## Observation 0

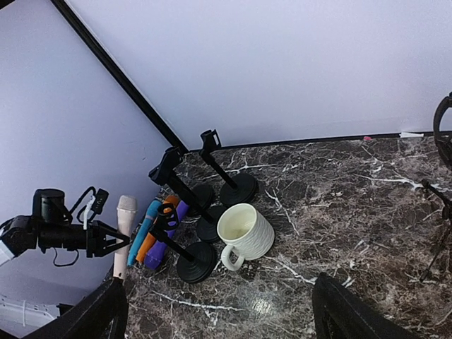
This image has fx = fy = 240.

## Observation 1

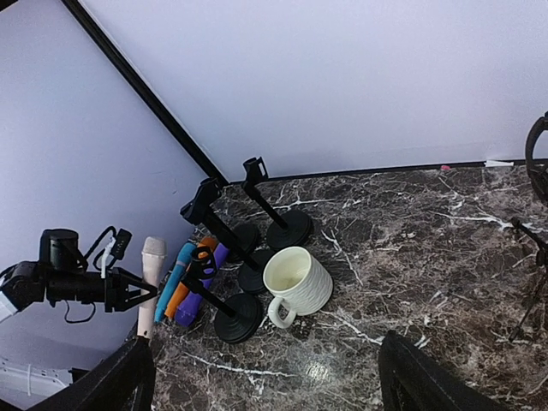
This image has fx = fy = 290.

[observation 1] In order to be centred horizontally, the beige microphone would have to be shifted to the right.
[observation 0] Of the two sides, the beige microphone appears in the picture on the left.
